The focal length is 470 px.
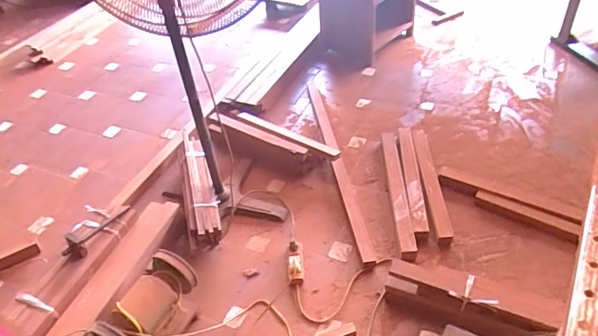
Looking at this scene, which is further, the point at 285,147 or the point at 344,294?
the point at 285,147

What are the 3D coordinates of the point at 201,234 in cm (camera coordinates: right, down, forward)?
(-34.7, 23.6, 169.0)

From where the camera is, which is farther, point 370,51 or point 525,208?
point 370,51

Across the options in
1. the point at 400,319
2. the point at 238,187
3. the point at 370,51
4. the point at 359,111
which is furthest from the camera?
the point at 370,51

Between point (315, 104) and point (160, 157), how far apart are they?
84.7cm

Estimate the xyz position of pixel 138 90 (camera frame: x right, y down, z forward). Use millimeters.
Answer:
(-888, -428, 2615)

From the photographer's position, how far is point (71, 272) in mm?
1581

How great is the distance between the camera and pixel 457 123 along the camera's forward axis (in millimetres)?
2297

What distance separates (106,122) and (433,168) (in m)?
1.726

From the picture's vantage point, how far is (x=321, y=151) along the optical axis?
200.5 centimetres

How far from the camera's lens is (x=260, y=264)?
170.0 cm

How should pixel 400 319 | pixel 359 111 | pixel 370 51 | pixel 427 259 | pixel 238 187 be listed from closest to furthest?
1. pixel 400 319
2. pixel 427 259
3. pixel 238 187
4. pixel 359 111
5. pixel 370 51

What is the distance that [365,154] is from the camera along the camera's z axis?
2.156 meters

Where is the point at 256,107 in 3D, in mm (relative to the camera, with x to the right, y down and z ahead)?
(-209, -303, 2359)

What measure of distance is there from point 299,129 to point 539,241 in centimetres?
118.0

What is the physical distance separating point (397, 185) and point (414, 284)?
0.510 meters

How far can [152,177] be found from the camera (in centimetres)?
210.5

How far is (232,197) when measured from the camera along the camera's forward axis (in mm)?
1919

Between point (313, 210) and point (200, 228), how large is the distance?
0.464m

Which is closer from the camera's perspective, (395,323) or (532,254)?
(395,323)

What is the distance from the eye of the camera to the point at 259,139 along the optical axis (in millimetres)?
2023

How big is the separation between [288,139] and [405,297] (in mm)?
841

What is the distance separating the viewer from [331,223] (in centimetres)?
184.5
